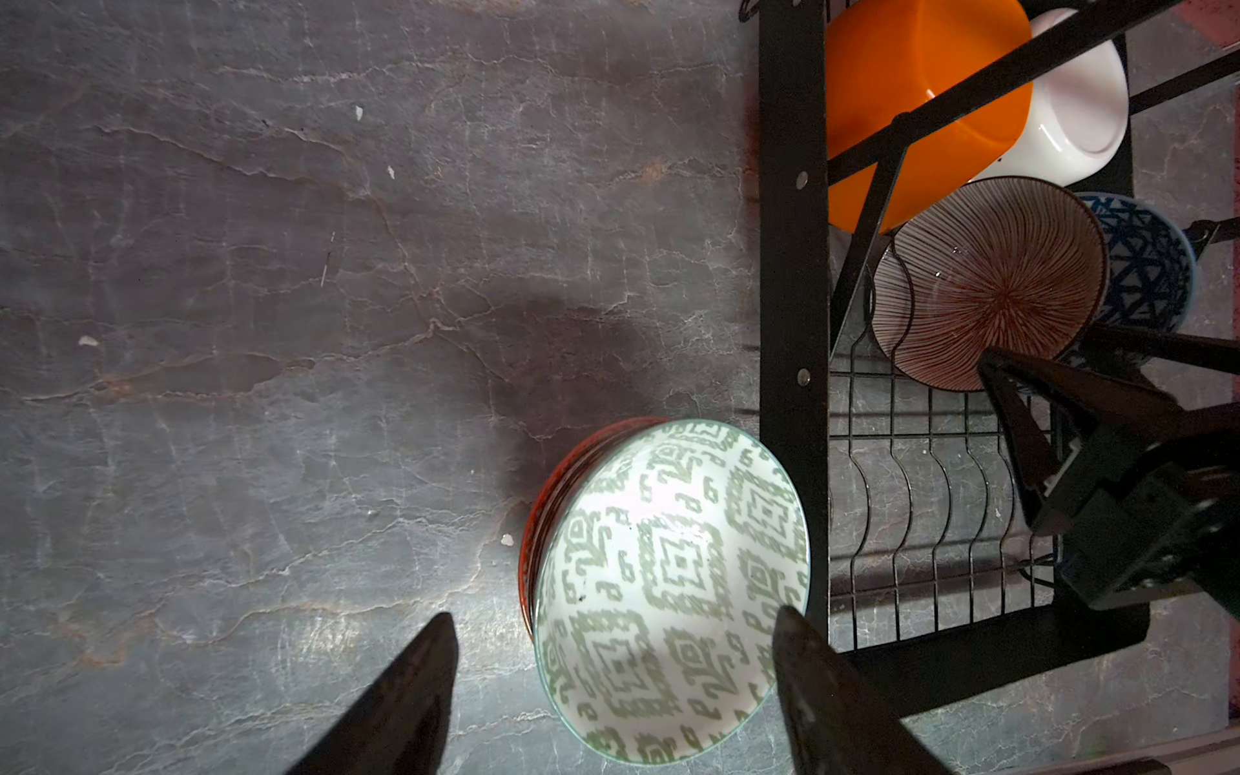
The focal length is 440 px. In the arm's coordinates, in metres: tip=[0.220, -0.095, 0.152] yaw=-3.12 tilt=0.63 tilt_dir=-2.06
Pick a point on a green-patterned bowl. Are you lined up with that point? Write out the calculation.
Green-patterned bowl: at (671, 591)
Going straight down, the gripper lands at: (557, 550)
Gap right in the image ≈ 0.062 m
Gap up in the image ≈ -0.033 m
Image right, in the arm's axes = (cos(yaw), sin(yaw)) = (cos(-3.12), sin(-3.12)) = (-1.000, -0.022)
Image up, in the arm's axes = (-sin(yaw), cos(yaw)) = (0.022, -1.000)
Move = gap right * image right + gap up * image up = 0.062 * (-1.000, -0.022) + (-0.033) * (0.022, -1.000) = (-0.063, 0.032) m
Goal = tip + move = (0.220, -0.095) + (-0.063, 0.032) = (0.157, -0.063) m
Length of the move = sqrt((-0.063)^2 + 0.032^2) = 0.071 m
Lined up (within 0.02 m)? 0.071 >= 0.02, so no
